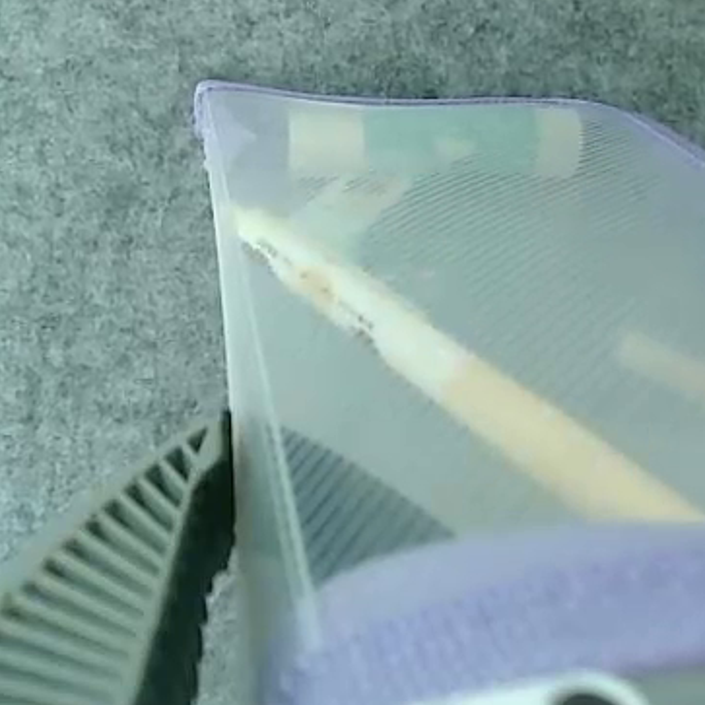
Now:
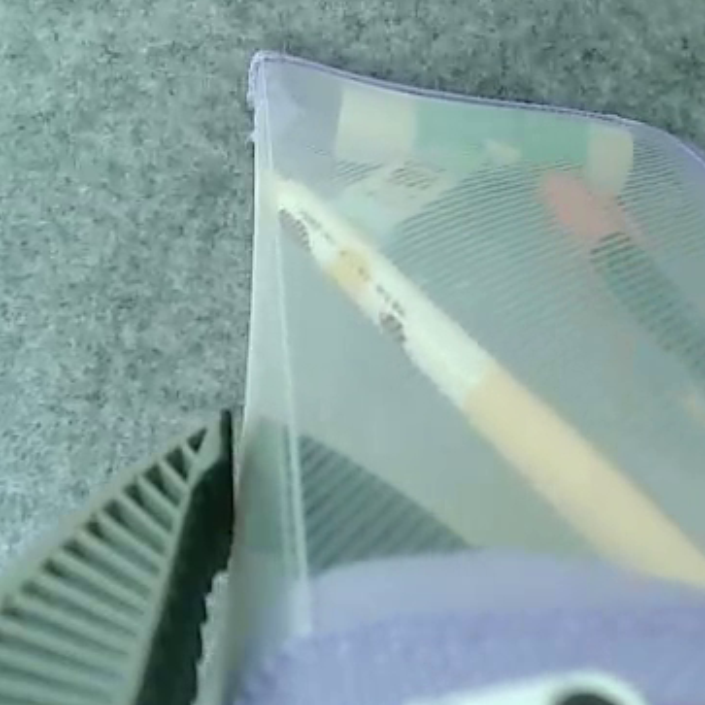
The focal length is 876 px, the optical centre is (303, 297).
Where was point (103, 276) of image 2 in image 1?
[24, 299]
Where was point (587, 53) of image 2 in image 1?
[480, 26]
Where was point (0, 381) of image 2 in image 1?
out of view
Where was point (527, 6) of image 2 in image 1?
out of view
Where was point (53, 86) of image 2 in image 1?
out of view
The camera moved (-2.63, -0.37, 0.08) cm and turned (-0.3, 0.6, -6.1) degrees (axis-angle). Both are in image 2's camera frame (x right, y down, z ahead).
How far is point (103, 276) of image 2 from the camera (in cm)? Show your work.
Match in image 1: (24, 299)
Lens distortion: small
Corrected for the turn = (24, 299) rotated by (0.3, -0.6, 6.1) degrees = (15, 264)
Parallax in x = 15 - 103 = -88 px
Pixels from centre = 15 - 303 = -288 px
Depth = (focal length * move right - pixels from centre * move ahead) / parallax = (876 * (-2.63) - (-288) * 0.08) / (-88) = (-2303.88 - (-23.04)) / (-88) = -2280.84 / (-88) = 25.9 cm
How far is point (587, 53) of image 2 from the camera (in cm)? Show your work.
Match in image 1: (480, 26)
Lens distortion: small
Corrected for the turn = (480, 26) rotated by (0.3, -0.6, 6.1) degrees = (499, 41)
Parallax in x = 499 - 587 = -88 px
Pixels from centre = 499 - 303 = 196 px
Depth = (focal length * move right - pixels from centre * move ahead) / parallax = (876 * (-2.63) - 196 * 0.08) / (-88) = (-2303.88 - 15.68) / (-88) = -2319.56 / (-88) = 26.4 cm
